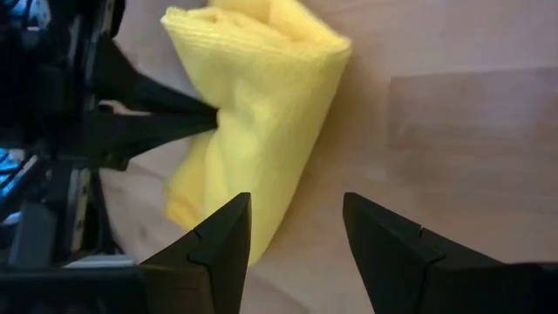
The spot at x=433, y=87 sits 10 centimetres from the camera.
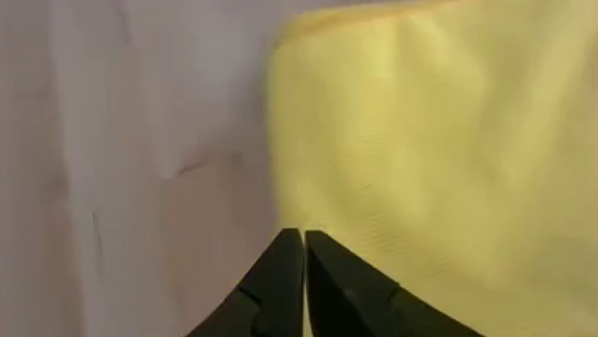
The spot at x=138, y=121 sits 22 centimetres from the camera.
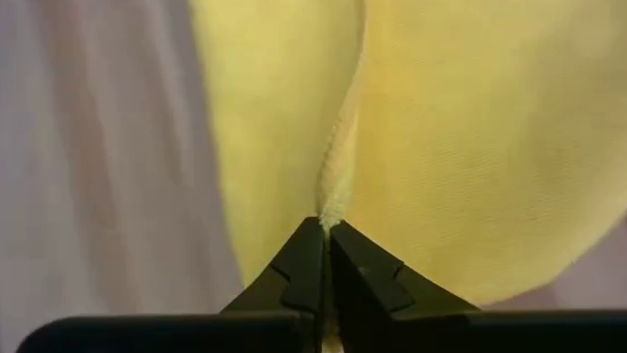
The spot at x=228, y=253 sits 18 centimetres from the camera.
